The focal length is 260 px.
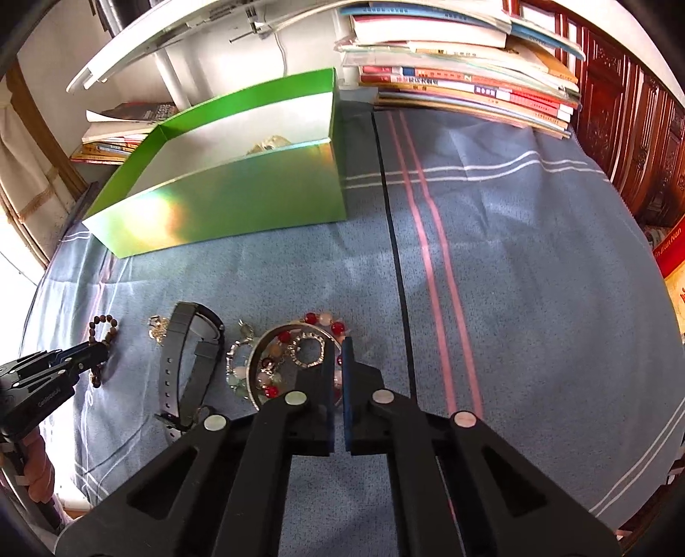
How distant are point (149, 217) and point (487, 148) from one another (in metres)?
0.333

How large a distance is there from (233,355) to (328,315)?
69 mm

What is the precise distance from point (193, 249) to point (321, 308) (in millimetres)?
142

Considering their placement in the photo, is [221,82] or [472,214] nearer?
[472,214]

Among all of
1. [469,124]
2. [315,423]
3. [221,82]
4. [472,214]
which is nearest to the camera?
[315,423]

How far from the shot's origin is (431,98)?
25.5 centimetres

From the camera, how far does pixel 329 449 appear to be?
0.215 feet

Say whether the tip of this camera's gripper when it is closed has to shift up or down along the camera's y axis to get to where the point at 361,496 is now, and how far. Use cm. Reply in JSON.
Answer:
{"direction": "down", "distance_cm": 7.8}

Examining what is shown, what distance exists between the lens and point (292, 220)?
20.0 centimetres

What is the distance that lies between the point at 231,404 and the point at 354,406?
0.342 ft

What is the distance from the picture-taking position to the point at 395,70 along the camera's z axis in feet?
0.842

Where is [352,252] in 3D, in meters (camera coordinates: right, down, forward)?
(0.010, -0.019, 0.187)

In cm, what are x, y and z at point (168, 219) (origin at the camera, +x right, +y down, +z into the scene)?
(-14.6, -5.1, 18.9)

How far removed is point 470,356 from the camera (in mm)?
135

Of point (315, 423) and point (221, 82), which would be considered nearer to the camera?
point (315, 423)

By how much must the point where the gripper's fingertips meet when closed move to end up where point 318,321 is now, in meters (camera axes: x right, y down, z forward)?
(-0.014, -0.010, 0.031)

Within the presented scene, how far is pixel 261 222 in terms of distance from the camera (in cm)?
20.1

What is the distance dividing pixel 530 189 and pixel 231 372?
28.1 centimetres

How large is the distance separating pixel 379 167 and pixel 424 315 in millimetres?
152

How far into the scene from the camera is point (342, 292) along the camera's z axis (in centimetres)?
17.2

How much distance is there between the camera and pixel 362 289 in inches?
6.72

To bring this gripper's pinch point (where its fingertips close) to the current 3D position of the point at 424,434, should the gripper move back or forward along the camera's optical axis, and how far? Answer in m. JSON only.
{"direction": "back", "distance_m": 0.069}

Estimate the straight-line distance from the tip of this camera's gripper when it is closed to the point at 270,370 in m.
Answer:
0.046

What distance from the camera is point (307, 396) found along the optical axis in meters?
0.079

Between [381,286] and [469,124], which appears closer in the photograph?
[381,286]

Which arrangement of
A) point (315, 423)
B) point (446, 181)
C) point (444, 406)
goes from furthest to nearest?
point (446, 181)
point (444, 406)
point (315, 423)

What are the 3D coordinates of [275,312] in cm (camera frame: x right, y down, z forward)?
(-4.2, 2.3, 17.2)
